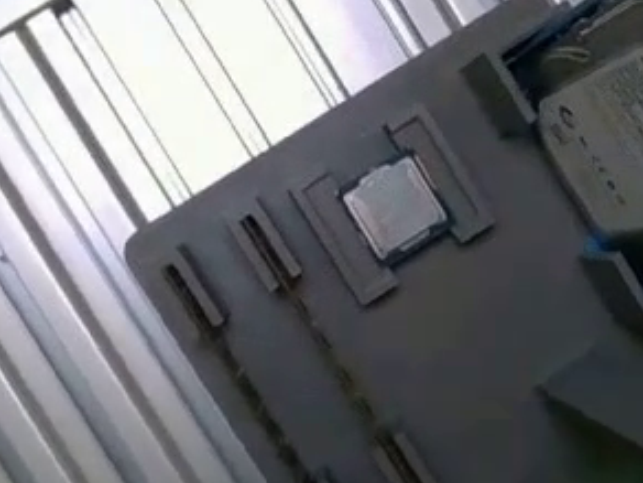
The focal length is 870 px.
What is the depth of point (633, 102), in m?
0.271
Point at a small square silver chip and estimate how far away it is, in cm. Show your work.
Location: (397, 210)
Endpoints: (375, 171), (417, 246)
Apparent span = sqrt((417 - 375)^2 + (246 - 171)^2) = 86 px
True span: about 3.5 cm
Distance = focal length * true span / apparent span = 870 * 3.5 / 86 = 35.4 cm
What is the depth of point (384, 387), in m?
0.361
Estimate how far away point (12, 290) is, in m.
0.364
